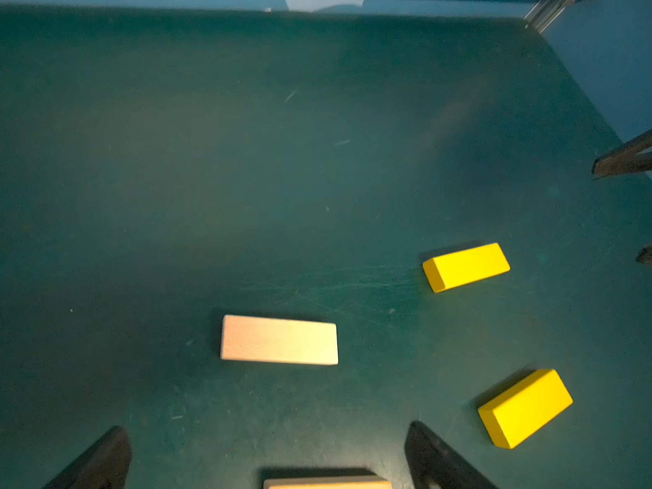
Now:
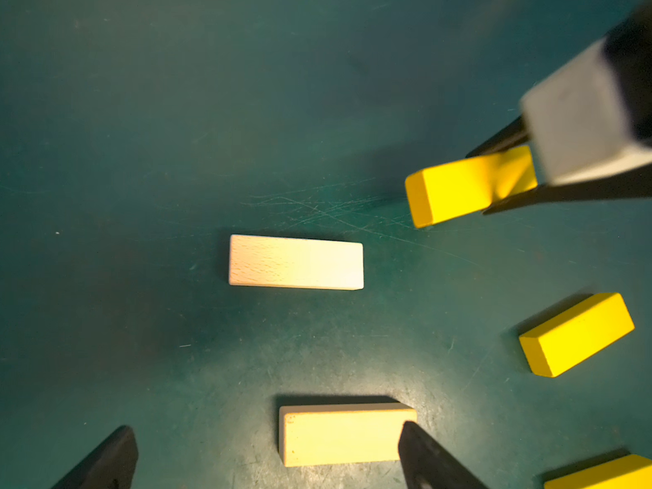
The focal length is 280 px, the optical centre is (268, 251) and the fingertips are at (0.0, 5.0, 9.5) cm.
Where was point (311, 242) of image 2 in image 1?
[292, 322]
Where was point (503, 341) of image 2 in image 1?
[464, 413]
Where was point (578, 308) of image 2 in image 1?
[523, 383]
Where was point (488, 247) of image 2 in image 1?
[442, 327]
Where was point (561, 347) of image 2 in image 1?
[514, 419]
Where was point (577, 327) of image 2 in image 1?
[524, 400]
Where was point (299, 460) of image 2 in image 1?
out of view
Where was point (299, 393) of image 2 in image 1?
[282, 466]
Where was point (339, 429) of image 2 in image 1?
out of view
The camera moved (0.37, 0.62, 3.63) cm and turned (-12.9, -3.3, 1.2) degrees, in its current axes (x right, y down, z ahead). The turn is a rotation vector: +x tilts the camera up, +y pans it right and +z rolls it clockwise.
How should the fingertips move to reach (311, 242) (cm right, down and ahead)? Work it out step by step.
In image 1: (292, 322)
Lens distortion: small, but non-square pixels can throw off triangulation
Estimated depth ~ 17.2 cm
Right of the camera = (x - centre x) * depth / focal length = (311 - 268) * 17.2 / 280 = 2.6 cm
Down from the camera = (y - centre y) * depth / focal length = (242 - 251) * 17.2 / 280 = -0.6 cm
From the fingertips = (right, down, depth) - fingertips = (2.6, -0.6, 17.2) - (0.0, 5.0, 9.5) = (2.6, -5.6, 7.7) cm
Is that point where the fingertips would close? no
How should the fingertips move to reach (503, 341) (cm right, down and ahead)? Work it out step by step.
In image 1: (464, 413)
Lens distortion: small
Corrected for the turn = (464, 413) rotated by (12.9, 3.3, -1.2) degrees = (471, 338)
Parallax in x = 471 - 503 = -32 px
Pixels from centre = 471 - 268 = 203 px
Depth = (focal length * move right - pixels from centre * move ahead) / parallax = (280 * 0.37 - 203 * 3.63) / (-32) = (103.6 - 736.89) / (-32) = -633.29 / (-32) = 19.8 cm
Right of the camera ~ 16.7 cm
Down from the camera ~ 6.0 cm
From the fingertips = (right, down, depth) - fingertips = (16.7, 6.0, 19.8) - (0.0, 5.0, 9.5) = (16.7, 1.0, 10.3) cm
Is that point where the fingertips would close? no
